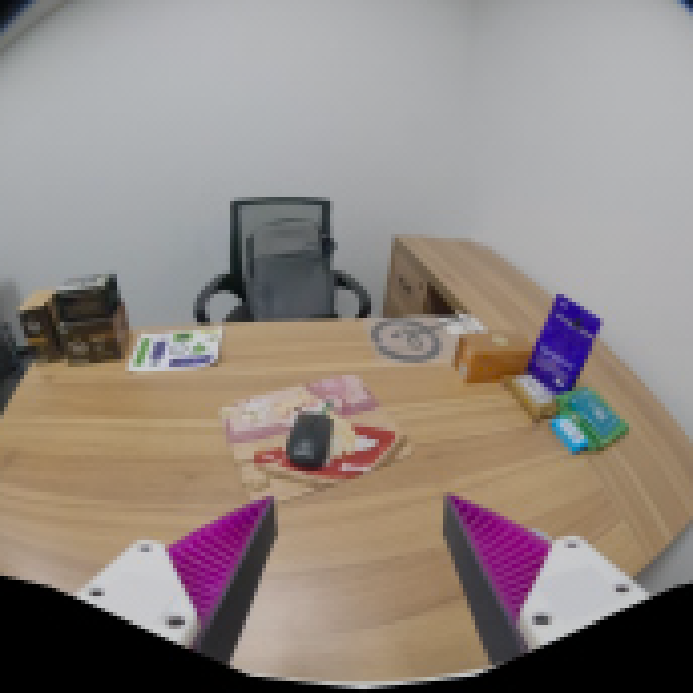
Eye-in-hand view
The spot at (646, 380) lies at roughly 0.77 m from the camera.
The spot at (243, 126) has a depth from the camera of 1.41 m.
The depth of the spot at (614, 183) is 0.80 m.
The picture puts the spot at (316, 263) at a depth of 1.32 m.
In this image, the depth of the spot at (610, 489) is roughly 0.45 m.
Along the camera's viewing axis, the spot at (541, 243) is 1.24 m out.
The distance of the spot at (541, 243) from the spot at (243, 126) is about 1.45 m.
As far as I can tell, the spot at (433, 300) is 1.23 m from the camera.
